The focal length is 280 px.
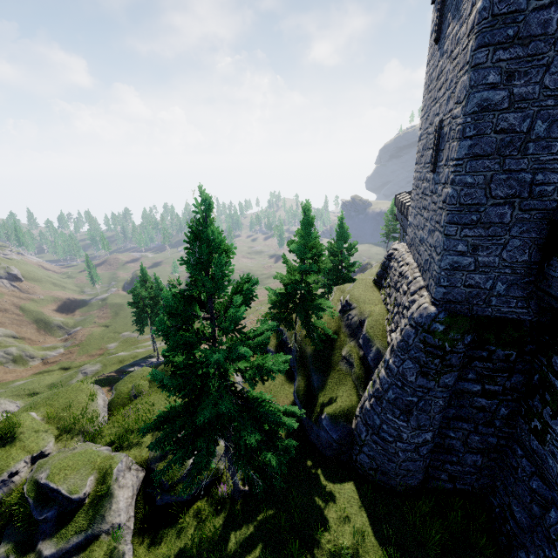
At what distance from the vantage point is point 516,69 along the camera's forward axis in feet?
25.5

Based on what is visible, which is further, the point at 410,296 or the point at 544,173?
the point at 410,296

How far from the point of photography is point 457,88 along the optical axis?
9398mm

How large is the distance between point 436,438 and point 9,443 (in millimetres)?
19244

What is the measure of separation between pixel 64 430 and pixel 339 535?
579 inches

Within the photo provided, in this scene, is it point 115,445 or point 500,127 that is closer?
point 500,127

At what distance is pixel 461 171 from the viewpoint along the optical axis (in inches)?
355

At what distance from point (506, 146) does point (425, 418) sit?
972 cm

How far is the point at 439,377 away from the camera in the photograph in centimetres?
1038

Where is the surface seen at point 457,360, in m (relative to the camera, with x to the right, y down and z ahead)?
(6.49, 2.97, 10.16)

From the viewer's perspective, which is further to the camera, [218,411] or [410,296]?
[410,296]

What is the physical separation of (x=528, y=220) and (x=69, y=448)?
821 inches

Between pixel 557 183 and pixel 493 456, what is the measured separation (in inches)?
410

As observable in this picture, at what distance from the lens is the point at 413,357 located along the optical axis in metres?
10.7

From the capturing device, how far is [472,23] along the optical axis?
8.23 meters

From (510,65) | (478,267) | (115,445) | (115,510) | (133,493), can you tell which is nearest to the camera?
(510,65)

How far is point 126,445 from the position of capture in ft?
45.1

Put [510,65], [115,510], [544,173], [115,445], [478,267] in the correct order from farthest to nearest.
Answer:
[115,445], [115,510], [478,267], [544,173], [510,65]

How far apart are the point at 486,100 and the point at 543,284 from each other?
19.6ft

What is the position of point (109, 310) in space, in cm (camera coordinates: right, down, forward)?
(-4623, 868, 7606)

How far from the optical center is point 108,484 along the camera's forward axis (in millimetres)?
11109

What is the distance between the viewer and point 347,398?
14.3 metres

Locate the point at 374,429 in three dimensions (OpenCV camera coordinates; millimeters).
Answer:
(4045, 6372, 11820)
